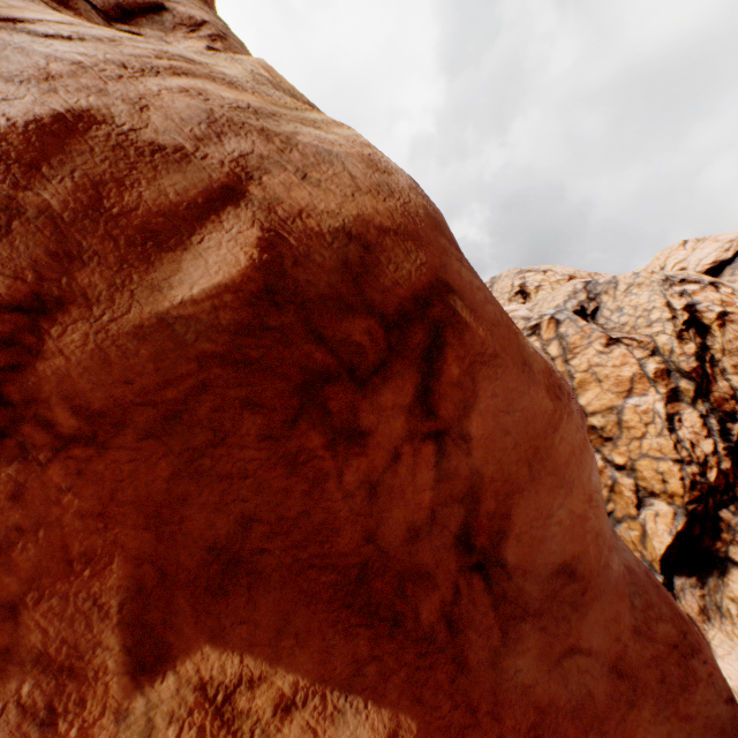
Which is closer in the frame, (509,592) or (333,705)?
(333,705)

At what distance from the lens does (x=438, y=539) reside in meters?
3.67

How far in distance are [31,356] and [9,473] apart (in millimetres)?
818

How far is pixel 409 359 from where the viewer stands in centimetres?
360

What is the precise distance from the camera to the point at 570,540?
4.49m

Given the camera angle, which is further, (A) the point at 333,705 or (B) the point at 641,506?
(B) the point at 641,506

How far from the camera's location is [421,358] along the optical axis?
12.0ft

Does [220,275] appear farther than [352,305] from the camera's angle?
No

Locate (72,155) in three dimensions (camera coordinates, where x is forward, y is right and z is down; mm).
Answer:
(2971, -2390, -1722)

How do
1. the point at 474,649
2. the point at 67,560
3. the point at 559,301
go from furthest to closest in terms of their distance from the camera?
the point at 559,301 → the point at 474,649 → the point at 67,560

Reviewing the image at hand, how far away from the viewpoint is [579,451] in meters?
4.80

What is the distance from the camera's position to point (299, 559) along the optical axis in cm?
313

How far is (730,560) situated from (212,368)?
25833mm

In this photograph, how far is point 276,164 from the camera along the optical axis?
3555 mm

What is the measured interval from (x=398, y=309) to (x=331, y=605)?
107 inches

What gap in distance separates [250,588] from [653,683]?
5.57 metres

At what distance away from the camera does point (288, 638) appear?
116 inches

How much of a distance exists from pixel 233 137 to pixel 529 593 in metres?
5.68

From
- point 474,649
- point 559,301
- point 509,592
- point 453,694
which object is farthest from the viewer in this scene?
point 559,301

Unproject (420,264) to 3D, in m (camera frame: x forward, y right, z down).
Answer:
(3.78, 0.53, -1.07)

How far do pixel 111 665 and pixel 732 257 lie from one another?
7511cm

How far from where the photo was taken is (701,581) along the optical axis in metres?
18.1

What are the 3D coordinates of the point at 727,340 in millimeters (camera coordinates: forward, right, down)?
(20797, 20179, -1592)
